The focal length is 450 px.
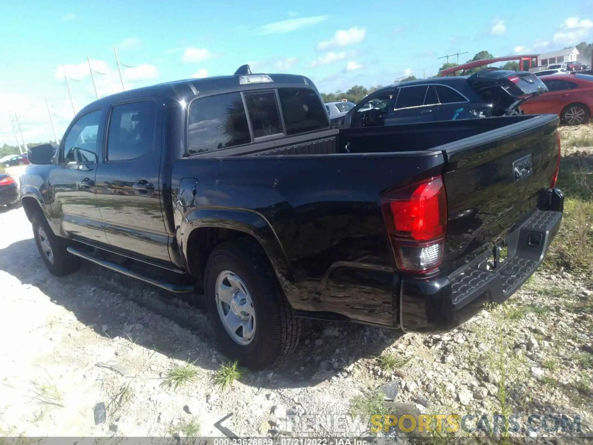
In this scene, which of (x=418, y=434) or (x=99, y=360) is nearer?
(x=418, y=434)

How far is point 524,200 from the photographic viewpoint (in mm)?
3024

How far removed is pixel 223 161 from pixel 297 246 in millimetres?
818

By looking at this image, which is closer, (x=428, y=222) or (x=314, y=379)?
(x=428, y=222)

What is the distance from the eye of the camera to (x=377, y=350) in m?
3.23

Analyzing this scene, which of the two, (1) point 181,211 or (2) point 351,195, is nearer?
(2) point 351,195

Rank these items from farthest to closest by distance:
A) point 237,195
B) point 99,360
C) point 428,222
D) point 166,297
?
point 166,297
point 99,360
point 237,195
point 428,222

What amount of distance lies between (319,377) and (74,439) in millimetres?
1568

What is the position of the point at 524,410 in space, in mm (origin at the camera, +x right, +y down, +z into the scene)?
(1259, 1039, 2492)

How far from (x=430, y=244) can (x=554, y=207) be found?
1746 mm

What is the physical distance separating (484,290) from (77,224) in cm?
407

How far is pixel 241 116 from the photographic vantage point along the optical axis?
3.75 meters

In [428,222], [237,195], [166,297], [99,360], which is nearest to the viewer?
[428,222]

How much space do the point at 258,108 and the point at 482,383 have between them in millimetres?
2683

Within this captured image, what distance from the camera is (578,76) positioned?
11.7 meters

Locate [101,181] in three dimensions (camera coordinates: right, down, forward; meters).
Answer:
(-1.77, -0.37, 4.10)

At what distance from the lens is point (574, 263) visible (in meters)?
4.01

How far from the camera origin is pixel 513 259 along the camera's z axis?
3017 millimetres

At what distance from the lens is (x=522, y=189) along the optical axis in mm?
2912

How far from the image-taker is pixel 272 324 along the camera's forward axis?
9.49ft

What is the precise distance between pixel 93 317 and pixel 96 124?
74.3 inches

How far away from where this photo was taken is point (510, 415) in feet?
8.13

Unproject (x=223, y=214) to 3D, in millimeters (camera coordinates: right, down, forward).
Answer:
(-472, -51, 2938)
